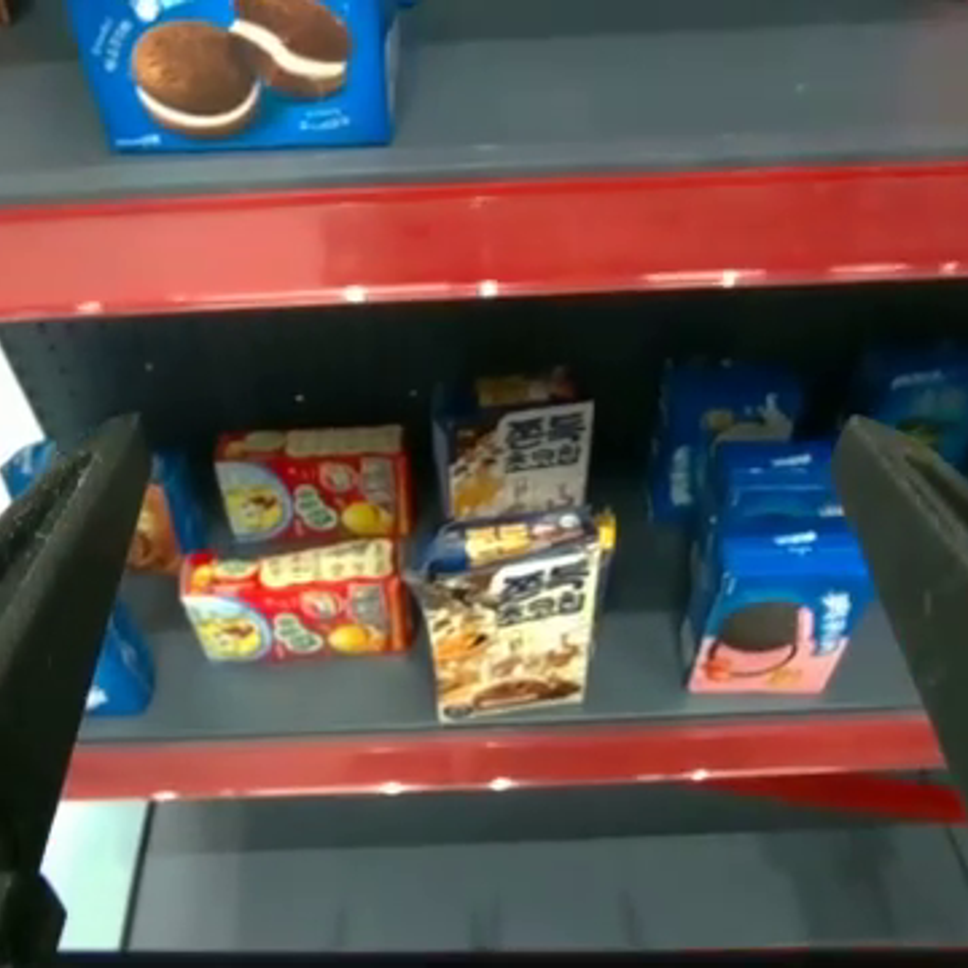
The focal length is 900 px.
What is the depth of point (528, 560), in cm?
51.7
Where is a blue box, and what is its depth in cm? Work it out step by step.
Pixel: (216, 79)
Edges: (87, 75), (393, 75)
Span in pixels = 393 − 87 = 306 px
Physical span ≈ 10.8 cm
Depth = focal length × physical span ÷ span in pixels = 900 × 10.8 ÷ 306 = 31.8 cm
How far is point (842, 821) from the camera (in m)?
0.962
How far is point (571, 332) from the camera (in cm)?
71.4
